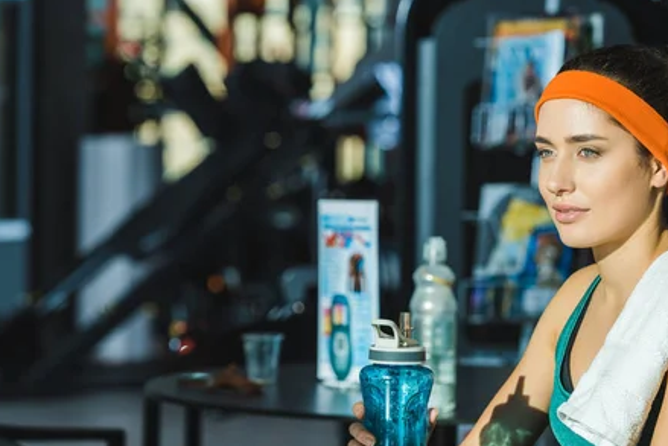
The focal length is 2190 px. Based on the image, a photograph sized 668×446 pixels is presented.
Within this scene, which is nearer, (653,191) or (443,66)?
(653,191)

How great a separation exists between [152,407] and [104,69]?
31.2ft

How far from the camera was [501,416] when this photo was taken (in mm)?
2751

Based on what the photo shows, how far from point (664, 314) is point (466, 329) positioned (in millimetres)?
4107

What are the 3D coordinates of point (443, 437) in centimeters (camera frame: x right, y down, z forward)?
(19, 37, 373)

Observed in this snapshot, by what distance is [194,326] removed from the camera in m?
11.6

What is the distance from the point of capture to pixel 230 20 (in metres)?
15.0

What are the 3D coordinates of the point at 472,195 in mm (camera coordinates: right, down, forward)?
(416, -82, 6572)

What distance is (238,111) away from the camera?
1237 cm

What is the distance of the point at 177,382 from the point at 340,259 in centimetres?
46

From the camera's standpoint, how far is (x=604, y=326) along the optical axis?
253 cm

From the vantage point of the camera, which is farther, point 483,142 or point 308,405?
point 483,142

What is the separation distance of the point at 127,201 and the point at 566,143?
1170cm

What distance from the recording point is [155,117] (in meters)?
14.1

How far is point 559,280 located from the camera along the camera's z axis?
19.4 feet

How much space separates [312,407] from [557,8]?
274cm

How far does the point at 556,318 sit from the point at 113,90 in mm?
11249

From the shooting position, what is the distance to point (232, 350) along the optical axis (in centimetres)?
848

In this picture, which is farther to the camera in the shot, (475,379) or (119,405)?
(119,405)

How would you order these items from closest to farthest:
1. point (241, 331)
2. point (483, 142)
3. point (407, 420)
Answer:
point (407, 420), point (483, 142), point (241, 331)

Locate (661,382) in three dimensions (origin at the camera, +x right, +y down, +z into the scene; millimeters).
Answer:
(342, 167, 2283)

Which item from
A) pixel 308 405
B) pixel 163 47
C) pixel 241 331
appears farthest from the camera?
pixel 163 47

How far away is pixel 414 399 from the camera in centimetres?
228
